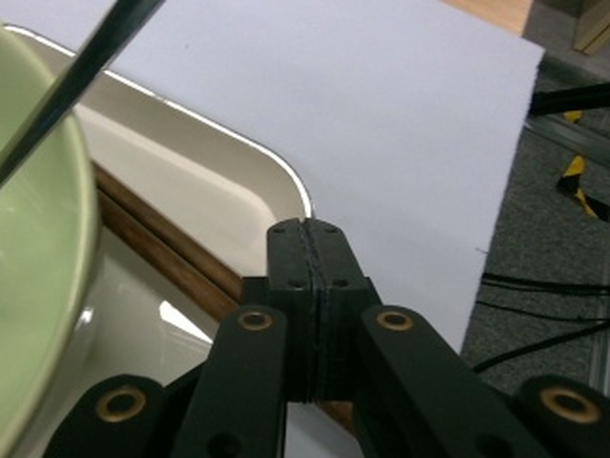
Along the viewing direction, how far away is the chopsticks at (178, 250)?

9.8 centimetres

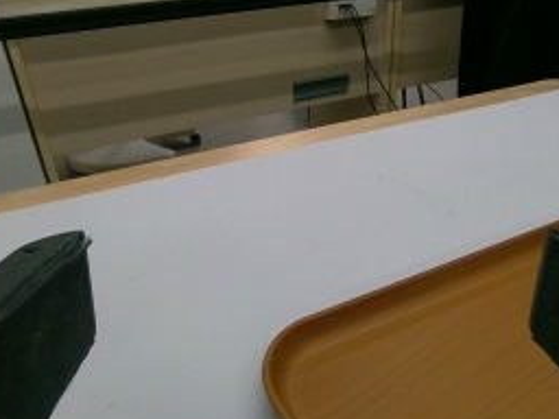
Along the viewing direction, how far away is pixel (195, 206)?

34.8 centimetres

